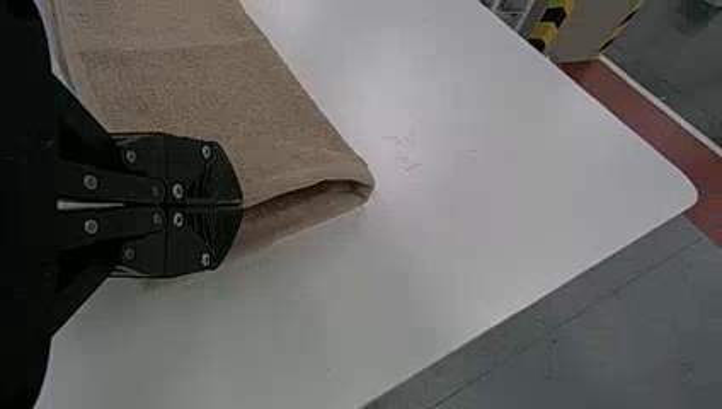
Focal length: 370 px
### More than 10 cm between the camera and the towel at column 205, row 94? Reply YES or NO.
YES

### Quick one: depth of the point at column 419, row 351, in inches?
8.5 in

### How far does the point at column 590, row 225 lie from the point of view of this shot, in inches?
12.7 in

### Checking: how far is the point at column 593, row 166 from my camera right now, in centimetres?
37.8 cm

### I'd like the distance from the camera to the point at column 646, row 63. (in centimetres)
292.4 cm

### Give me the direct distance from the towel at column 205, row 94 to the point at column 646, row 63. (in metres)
3.684 m

